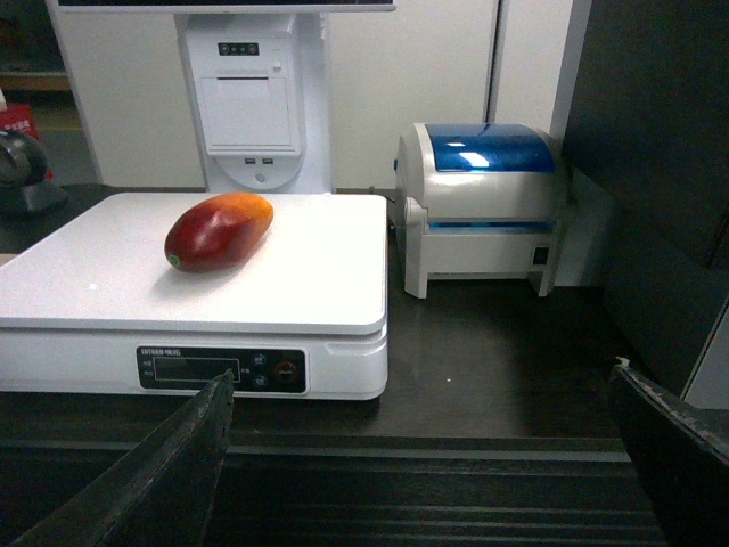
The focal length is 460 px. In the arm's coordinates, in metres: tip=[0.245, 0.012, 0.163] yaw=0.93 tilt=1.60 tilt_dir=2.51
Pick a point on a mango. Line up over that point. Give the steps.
Mango: at (219, 233)
Where the gripper would land: below the image
Gap right in the image ≈ -0.140 m
Gap up in the image ≈ 0.271 m
Image right, in the arm's axes = (cos(yaw), sin(yaw)) = (cos(0.93), sin(0.93)) = (0.598, 0.802)
Image up, in the arm's axes = (-sin(yaw), cos(yaw)) = (-0.802, 0.598)
Move = gap right * image right + gap up * image up = -0.140 * (0.598, 0.802) + 0.271 * (-0.802, 0.598) = (-0.301, 0.050) m
New position = tip + move = (0.245, 0.012) + (-0.301, 0.050) = (-0.056, 0.062) m
Distance to move = sqrt((-0.301)^2 + 0.050^2) = 0.305 m
Already lined up (within 0.02 m)? 0.305 >= 0.02, so no
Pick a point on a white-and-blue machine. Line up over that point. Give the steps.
White-and-blue machine: at (483, 206)
Where the gripper would land: below the image
Gap right in the image ≈ 0.099 m
Gap up in the image ≈ 0.384 m
Image right, in the arm's axes = (cos(yaw), sin(yaw)) = (cos(0.93), sin(0.93)) = (0.598, 0.802)
Image up, in the arm's axes = (-sin(yaw), cos(yaw)) = (-0.802, 0.598)
Move = gap right * image right + gap up * image up = 0.099 * (0.598, 0.802) + 0.384 * (-0.802, 0.598) = (-0.249, 0.309) m
New position = tip + move = (0.245, 0.012) + (-0.249, 0.309) = (-0.004, 0.321) m
Distance to move = sqrt((-0.249)^2 + 0.309^2) = 0.397 m
Already lined up (within 0.02 m)? 0.397 >= 0.02, so no
